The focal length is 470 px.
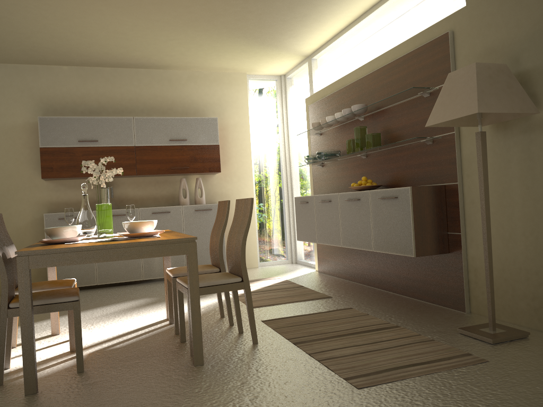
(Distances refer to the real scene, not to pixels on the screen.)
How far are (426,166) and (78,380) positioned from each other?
3.14m

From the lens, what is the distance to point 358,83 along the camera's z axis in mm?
5102

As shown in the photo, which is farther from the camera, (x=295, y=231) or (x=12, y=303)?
(x=295, y=231)

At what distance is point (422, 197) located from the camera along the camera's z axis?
12.5ft

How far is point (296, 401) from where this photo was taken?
2285 millimetres

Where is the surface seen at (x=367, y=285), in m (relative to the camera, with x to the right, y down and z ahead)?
(1.06, 0.90, 5.16)

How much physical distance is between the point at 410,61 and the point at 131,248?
297 centimetres

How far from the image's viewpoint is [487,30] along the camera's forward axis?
3434 millimetres

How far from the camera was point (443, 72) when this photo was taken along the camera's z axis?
383 centimetres

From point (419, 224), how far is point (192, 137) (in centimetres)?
376

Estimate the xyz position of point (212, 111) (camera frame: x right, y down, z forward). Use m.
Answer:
(-0.88, -1.38, 7.01)

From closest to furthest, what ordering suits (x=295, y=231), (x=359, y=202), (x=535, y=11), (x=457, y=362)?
(x=457, y=362), (x=535, y=11), (x=359, y=202), (x=295, y=231)

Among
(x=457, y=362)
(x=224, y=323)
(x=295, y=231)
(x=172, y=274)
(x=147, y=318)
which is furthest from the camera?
(x=295, y=231)

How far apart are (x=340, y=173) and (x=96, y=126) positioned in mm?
3220

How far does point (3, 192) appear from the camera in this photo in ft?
19.9

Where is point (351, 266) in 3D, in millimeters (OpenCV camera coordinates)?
(934, 737, 5466)

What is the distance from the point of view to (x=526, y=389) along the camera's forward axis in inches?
89.0

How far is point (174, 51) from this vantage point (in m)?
6.02

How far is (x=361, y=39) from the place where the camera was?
5277mm

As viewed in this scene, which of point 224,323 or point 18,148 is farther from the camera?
point 18,148

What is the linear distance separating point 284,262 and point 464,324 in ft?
13.7

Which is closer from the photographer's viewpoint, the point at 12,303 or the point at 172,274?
the point at 12,303

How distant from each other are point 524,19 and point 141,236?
9.62 ft
